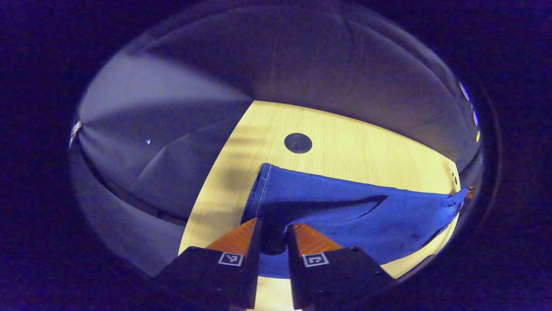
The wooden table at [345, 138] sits 30 centimetres from the camera.
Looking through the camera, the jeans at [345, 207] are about 20 centimetres away.
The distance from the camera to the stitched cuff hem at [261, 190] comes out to 22 centimetres.
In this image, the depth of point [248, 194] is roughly 22 centimetres.
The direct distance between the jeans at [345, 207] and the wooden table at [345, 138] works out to 19 centimetres.
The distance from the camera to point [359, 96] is 24 centimetres.
